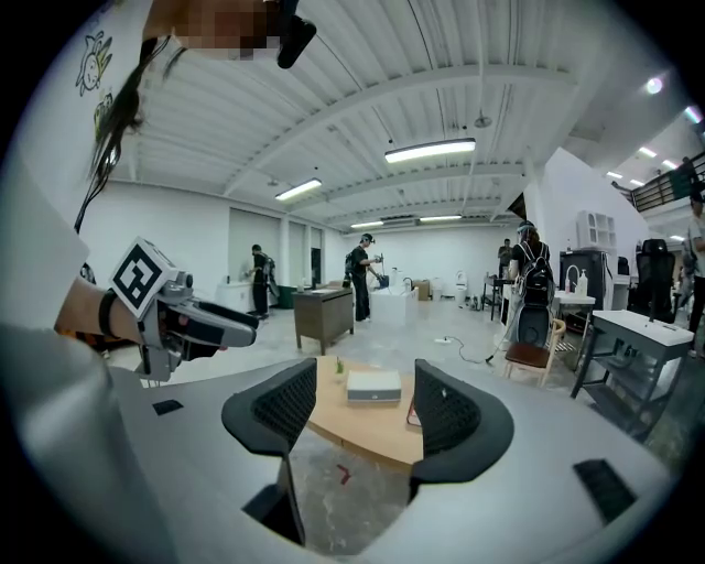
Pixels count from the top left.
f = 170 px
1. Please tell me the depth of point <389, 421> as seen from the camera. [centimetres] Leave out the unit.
54.0
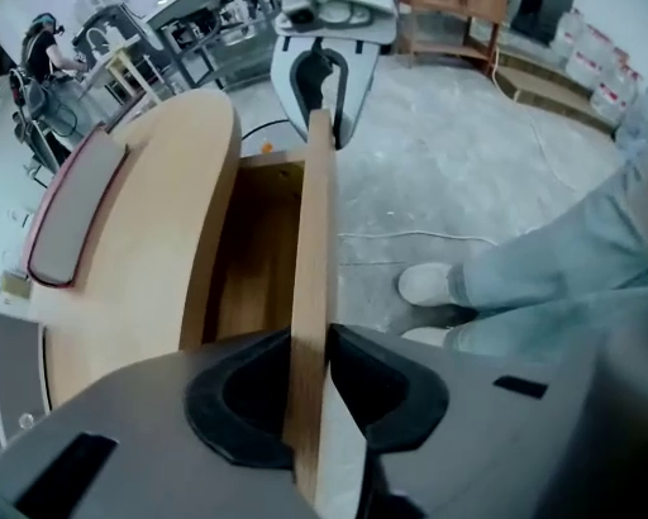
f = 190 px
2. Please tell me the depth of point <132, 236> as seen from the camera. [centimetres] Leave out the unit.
9.5
